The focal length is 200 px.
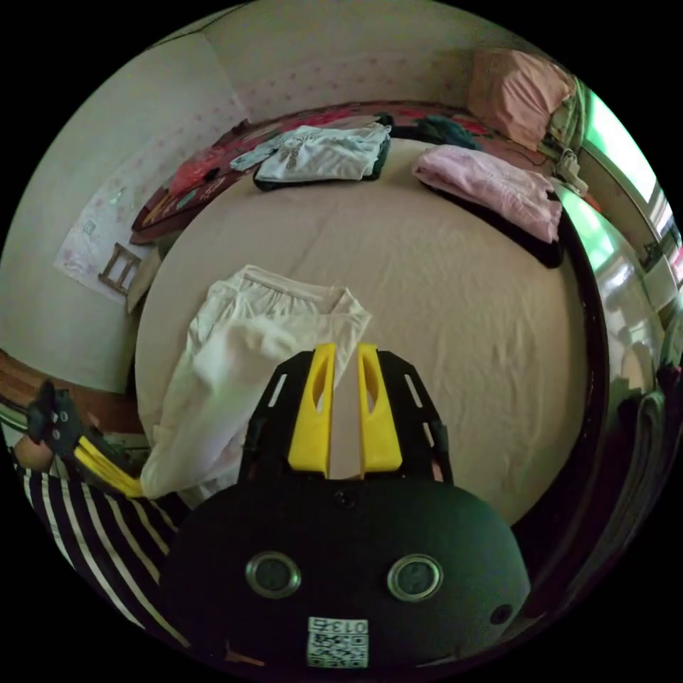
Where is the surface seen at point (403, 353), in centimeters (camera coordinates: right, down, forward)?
(7.3, 0.5, 24.0)

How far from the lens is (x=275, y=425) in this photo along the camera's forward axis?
0.234 feet

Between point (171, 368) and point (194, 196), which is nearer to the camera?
point (171, 368)

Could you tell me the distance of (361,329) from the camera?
0.842 ft

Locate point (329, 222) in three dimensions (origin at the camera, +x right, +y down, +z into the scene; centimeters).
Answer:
(-2.8, -23.8, 33.0)

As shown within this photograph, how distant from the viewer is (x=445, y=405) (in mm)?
213

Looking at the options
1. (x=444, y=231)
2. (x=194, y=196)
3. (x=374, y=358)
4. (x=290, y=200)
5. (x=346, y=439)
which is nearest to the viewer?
(x=374, y=358)

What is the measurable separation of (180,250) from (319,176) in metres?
0.475

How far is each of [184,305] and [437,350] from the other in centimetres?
50.4

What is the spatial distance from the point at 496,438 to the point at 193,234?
2.779 feet

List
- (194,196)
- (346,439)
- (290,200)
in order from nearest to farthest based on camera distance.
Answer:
(346,439) → (290,200) → (194,196)

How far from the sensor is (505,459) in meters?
0.178

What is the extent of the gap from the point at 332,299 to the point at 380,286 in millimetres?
71

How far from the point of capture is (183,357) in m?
0.309

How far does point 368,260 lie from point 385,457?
0.286 metres

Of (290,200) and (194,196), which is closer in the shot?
(290,200)

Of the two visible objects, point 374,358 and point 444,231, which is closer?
point 374,358

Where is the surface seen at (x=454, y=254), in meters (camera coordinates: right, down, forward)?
(0.172, -0.148, 0.263)

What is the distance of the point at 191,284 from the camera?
377mm

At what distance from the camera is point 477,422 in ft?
0.653

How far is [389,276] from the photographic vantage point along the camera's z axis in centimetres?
27.4

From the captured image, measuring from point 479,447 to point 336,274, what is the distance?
12.08 inches

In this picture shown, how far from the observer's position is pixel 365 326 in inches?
10.19
